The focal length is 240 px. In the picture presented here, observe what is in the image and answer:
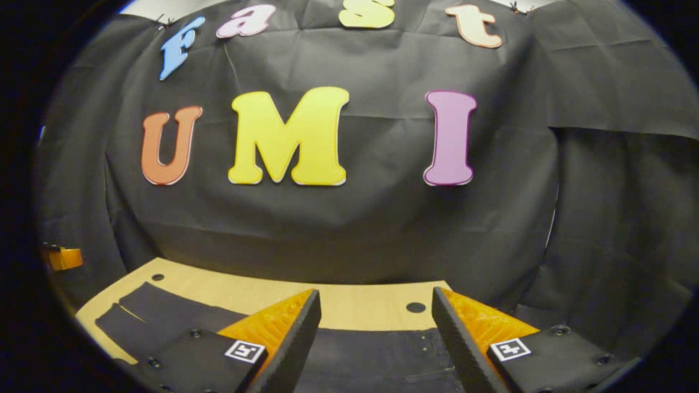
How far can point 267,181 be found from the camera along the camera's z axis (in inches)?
25.00

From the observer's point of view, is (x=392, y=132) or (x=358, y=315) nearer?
(x=358, y=315)

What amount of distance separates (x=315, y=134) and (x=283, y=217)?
0.913 ft

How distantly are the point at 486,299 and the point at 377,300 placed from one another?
0.485 meters

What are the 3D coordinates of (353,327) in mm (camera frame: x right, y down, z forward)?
(0, 350, 466)

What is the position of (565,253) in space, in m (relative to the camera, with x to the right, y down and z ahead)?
(0.816, 0.251, 0.566)

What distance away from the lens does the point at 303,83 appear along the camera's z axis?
1.986 feet

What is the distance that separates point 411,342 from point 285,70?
88.8 centimetres

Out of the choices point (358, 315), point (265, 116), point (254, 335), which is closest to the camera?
point (254, 335)

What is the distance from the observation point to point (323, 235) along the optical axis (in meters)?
0.655

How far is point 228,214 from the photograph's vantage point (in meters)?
0.649

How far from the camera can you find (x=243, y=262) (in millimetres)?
679

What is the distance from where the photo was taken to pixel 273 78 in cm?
59.8

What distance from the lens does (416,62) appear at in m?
0.603

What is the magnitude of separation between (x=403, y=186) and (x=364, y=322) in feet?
1.394

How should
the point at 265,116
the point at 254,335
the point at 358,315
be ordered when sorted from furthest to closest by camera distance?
the point at 265,116 > the point at 358,315 > the point at 254,335

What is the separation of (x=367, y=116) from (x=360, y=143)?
0.300ft

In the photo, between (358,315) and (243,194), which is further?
(243,194)

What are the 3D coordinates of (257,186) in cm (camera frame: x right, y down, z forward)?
(-26.8, -3.4, 63.6)

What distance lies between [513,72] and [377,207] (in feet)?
2.565

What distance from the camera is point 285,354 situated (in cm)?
6.9

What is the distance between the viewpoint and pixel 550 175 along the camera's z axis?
0.624m
